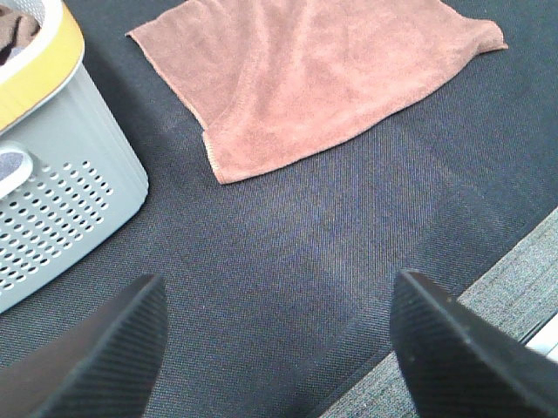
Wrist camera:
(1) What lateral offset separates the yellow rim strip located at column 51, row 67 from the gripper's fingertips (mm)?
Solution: 124 millimetres left
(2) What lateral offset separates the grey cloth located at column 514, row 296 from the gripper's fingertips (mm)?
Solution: 187 millimetres right
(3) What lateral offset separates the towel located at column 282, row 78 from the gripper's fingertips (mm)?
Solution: 11 millimetres right
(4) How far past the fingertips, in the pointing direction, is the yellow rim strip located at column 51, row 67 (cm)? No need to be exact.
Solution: 15 centimetres
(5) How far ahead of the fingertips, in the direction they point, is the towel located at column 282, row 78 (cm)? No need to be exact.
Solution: 38 centimetres
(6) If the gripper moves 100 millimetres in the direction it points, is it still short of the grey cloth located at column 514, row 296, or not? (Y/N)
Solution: Y
